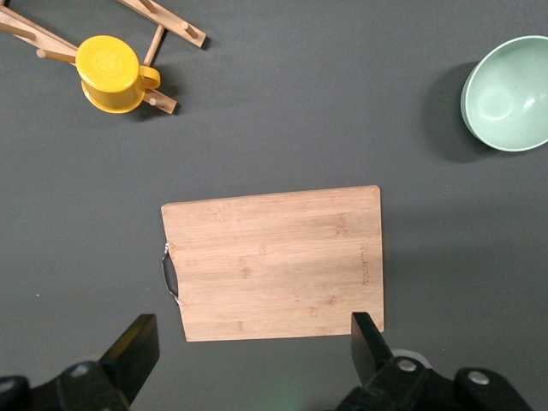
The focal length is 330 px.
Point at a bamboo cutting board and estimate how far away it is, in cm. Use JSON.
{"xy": [272, 265], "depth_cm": 52.2}
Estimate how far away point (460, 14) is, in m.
0.435
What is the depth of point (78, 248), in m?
0.548
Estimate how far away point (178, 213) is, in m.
0.514
